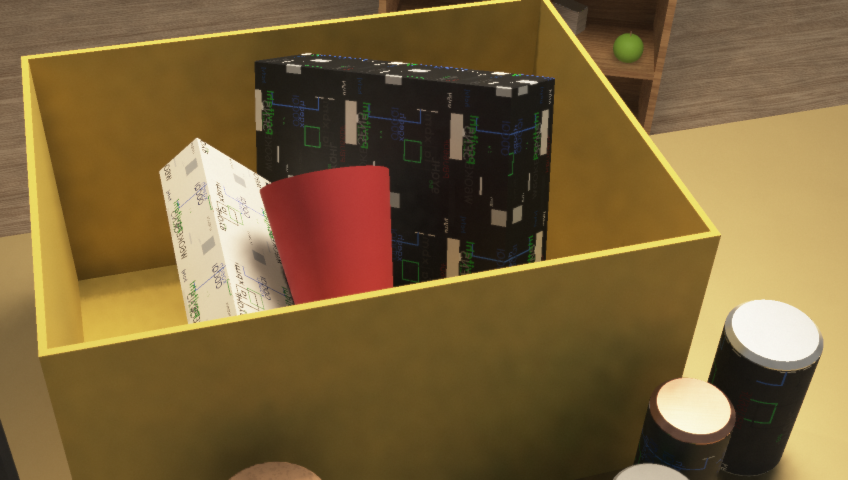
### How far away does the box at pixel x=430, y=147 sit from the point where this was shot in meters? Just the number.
0.751

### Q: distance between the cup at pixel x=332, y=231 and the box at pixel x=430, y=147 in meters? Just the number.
0.107

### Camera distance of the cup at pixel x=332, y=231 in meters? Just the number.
0.682

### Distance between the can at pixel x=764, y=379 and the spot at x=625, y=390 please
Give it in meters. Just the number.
0.092

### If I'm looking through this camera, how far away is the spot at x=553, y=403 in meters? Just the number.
0.757

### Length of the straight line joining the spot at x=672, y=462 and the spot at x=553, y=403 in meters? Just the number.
0.090

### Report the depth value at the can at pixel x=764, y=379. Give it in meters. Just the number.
0.760

